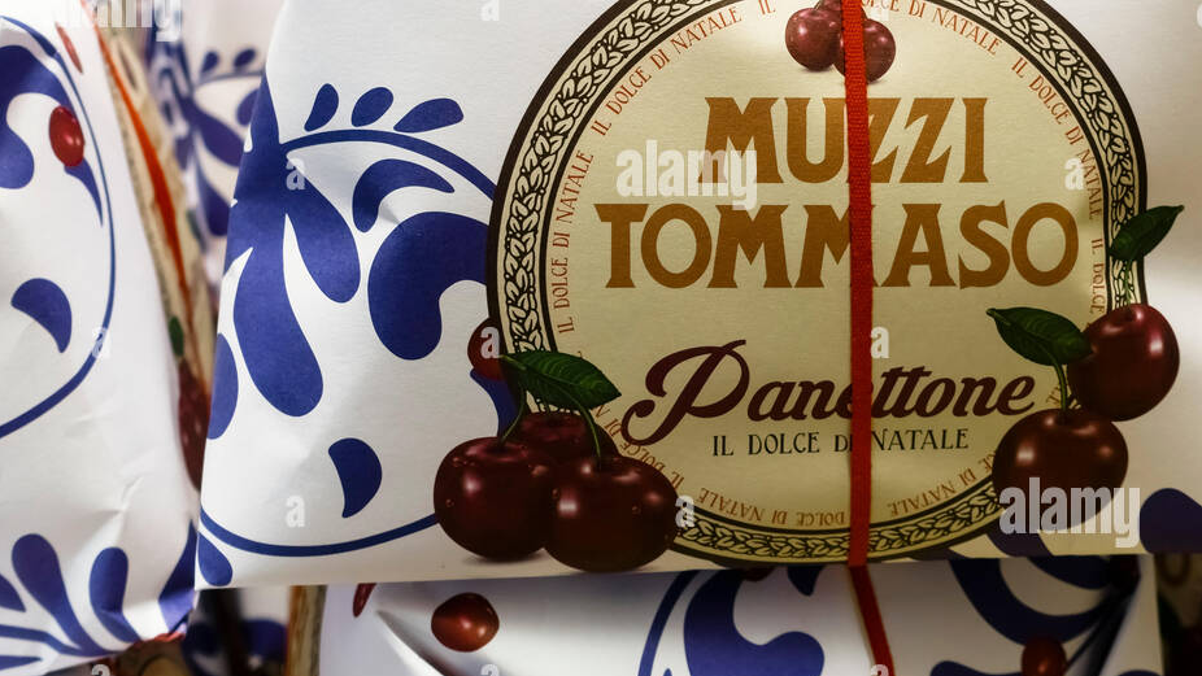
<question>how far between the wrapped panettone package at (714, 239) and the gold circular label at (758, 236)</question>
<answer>0.4 inches</answer>
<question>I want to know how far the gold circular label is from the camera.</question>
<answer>13.6 inches</answer>
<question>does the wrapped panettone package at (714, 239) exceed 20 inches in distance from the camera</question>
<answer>no</answer>
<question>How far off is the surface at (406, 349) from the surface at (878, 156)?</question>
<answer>4.1 inches</answer>
